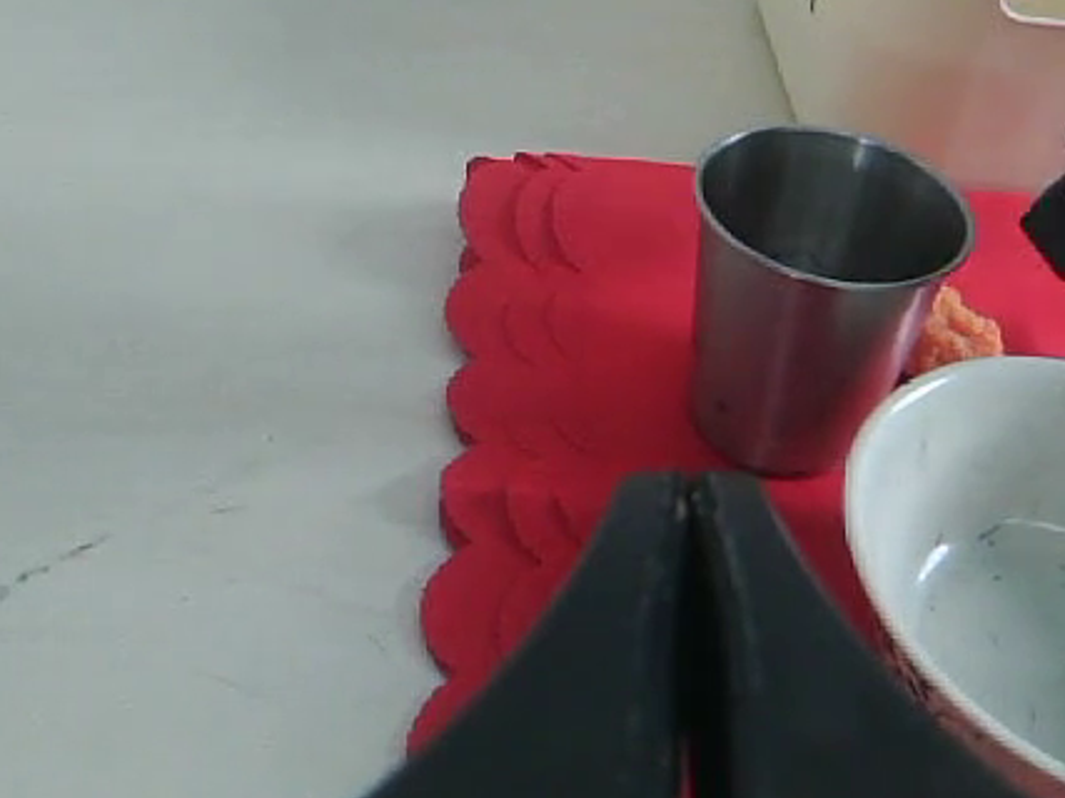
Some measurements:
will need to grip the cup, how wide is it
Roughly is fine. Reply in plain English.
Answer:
The physical width of the cup comes out to 6 cm.
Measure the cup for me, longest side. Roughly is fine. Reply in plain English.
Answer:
The longest measurement of the cup is around 9 cm.
